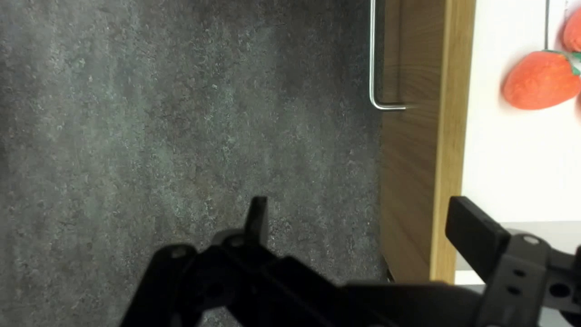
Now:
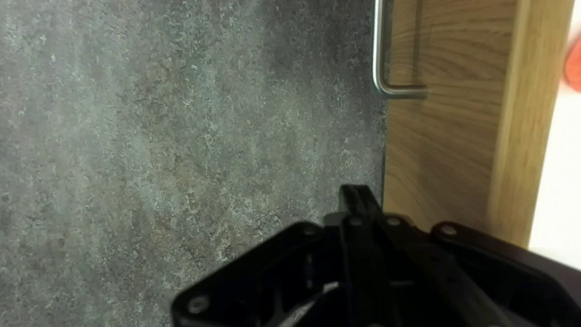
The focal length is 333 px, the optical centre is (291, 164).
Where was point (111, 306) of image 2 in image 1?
hidden
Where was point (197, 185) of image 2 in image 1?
[215, 193]
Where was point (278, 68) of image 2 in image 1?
[289, 87]
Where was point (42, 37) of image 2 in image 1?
[82, 60]
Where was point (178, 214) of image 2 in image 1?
[197, 220]
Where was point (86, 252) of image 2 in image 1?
[111, 256]
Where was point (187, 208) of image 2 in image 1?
[205, 214]
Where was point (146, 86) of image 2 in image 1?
[172, 103]
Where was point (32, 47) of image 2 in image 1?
[72, 69]
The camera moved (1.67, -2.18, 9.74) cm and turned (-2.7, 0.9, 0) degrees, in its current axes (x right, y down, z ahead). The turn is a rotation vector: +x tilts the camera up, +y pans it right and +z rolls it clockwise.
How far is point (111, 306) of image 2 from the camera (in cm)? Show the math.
Same point in image 1: hidden, so can't triangulate
Estimated depth ≈ 119.5 cm
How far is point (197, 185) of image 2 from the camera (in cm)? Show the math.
Same point in image 1: (215, 193)
Lens distortion: small
Corrected for the turn = (215, 193) rotated by (2.7, -0.9, 0) degrees = (210, 177)
Disparity in x = 210 − 197 = 13 px
Pixels from centre = 210 − 291 = -81 px
Depth = (focal length × move right − pixels from centre × move ahead) / disparity = (333 × 1.67 − (-81) × 9.74) / 13 = (556.11 − (-788.94)) / 13 = 1345.05 / 13 = 103.5 cm
